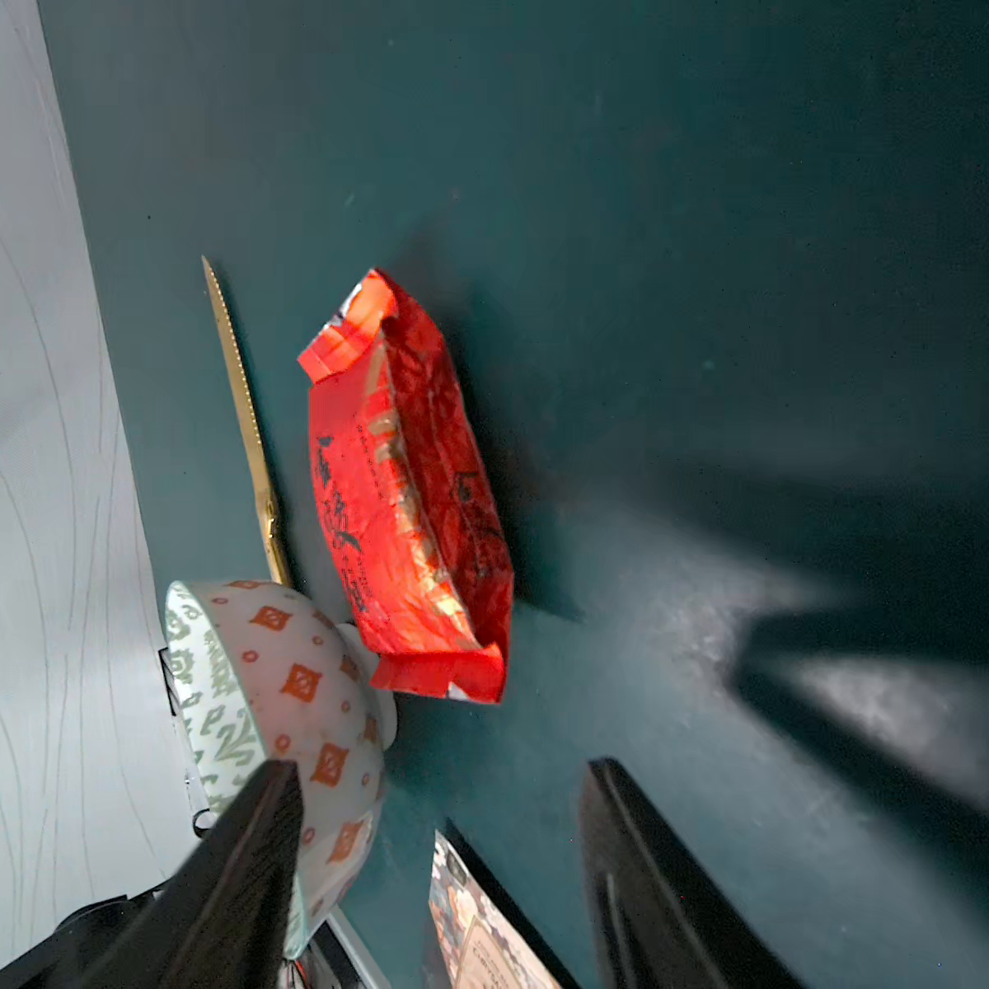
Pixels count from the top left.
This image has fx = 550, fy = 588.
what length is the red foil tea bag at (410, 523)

~9.4 centimetres

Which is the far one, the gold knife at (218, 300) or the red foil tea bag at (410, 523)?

the gold knife

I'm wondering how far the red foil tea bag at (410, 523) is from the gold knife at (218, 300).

~18.2 centimetres

